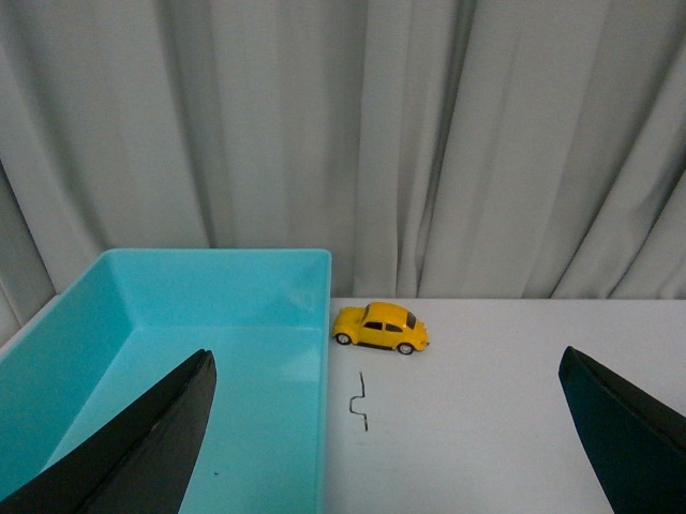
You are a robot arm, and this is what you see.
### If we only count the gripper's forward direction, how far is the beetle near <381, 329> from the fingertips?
28.3 centimetres

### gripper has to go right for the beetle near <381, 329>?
Yep

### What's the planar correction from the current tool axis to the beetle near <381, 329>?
Right by 3.3 centimetres, then down by 22.0 centimetres

